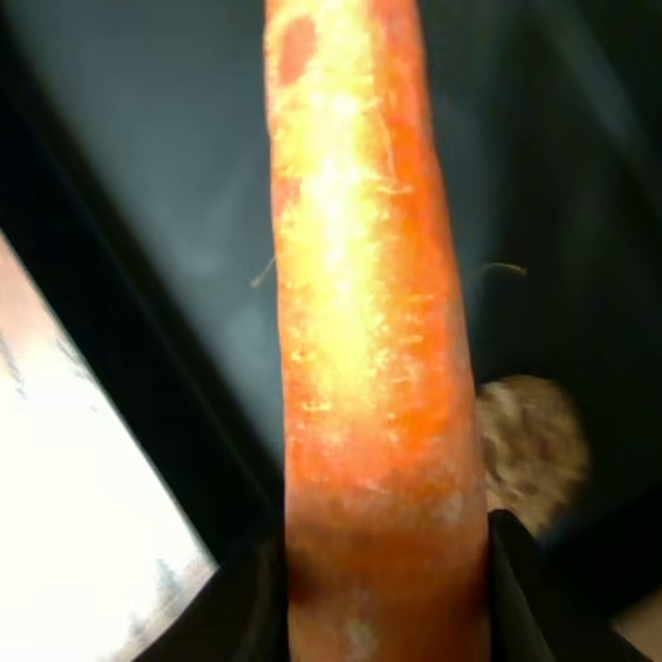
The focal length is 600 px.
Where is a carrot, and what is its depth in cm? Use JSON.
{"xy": [385, 502], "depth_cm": 7.6}
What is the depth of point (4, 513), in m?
0.200
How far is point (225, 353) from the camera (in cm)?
19.7
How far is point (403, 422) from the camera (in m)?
0.078
